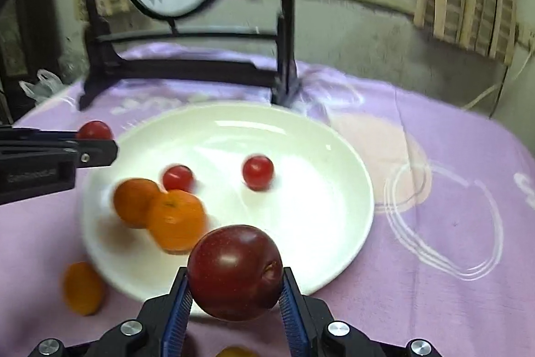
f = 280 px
- From the camera's view, a person staring at the mandarin at (177,216) hears 'look at the red tomato at (258,169)'. Which way do they turn, right or left?
- Right.
- Would the mandarin at (177,216) mostly fit inside a crop of the image's right half?
- No.
